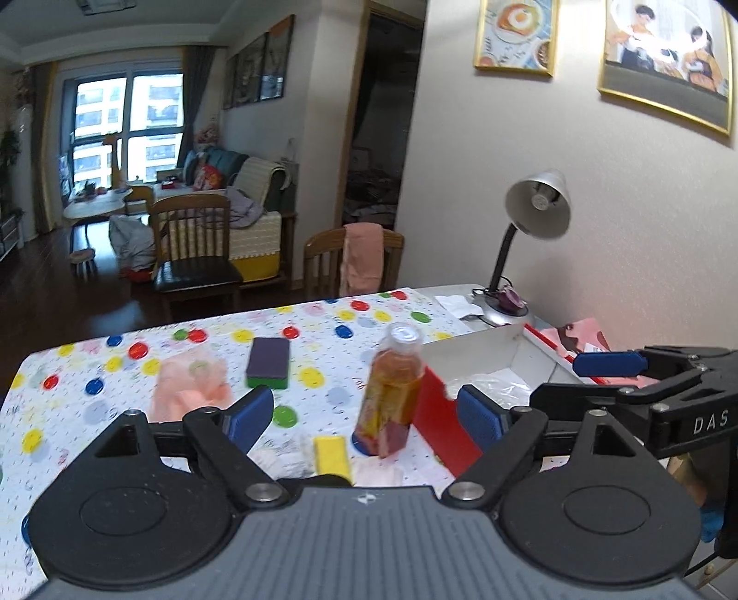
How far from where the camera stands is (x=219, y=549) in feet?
0.14

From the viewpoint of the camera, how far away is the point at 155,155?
146.60 inches

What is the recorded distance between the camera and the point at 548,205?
0.60 meters

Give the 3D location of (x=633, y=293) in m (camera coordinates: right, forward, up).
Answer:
(0.682, 0.689, 0.037)

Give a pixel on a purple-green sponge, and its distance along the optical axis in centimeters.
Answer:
[269, 361], 55.0 centimeters

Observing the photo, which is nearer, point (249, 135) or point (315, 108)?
point (315, 108)

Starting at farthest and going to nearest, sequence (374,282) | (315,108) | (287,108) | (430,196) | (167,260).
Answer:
(287,108), (315,108), (167,260), (374,282), (430,196)

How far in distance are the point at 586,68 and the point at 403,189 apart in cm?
86.6

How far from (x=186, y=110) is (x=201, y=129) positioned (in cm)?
36.7

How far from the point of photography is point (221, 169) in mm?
2917

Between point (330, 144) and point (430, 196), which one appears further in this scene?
point (330, 144)

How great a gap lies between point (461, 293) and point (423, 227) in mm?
441

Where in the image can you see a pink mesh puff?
(192, 386)

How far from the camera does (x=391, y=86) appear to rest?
3459 millimetres

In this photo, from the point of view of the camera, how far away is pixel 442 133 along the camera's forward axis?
43.64 inches

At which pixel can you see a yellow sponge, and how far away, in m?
(331,455), 0.412 m

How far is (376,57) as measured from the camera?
307.9 centimetres

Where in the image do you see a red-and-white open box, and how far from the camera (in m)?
(489,365), 0.622 m

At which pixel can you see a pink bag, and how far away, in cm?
[586,342], 75.1 cm

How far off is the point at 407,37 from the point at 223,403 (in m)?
3.16

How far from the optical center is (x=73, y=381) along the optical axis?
433 mm

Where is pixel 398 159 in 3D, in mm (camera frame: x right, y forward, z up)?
(368, 3682, 1688)
